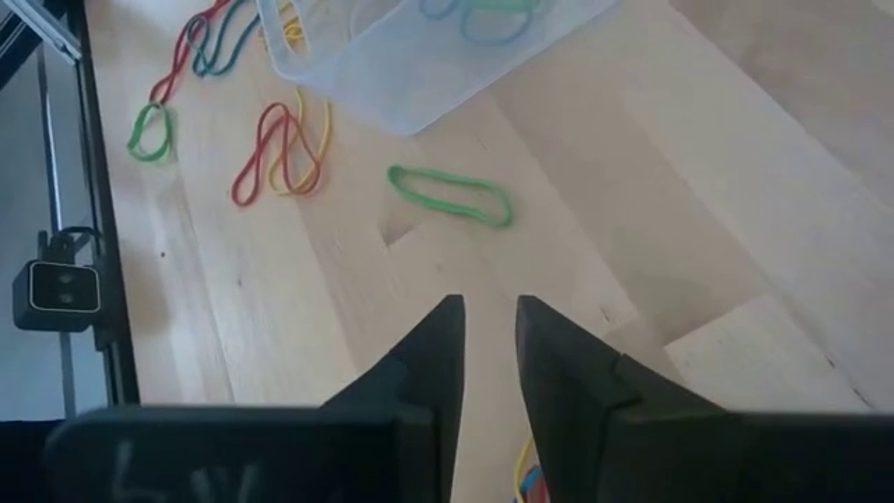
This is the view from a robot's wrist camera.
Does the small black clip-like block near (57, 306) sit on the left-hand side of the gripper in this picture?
yes
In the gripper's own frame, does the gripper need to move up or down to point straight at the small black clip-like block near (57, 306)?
down
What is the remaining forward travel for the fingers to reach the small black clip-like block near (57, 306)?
about 19.9 cm
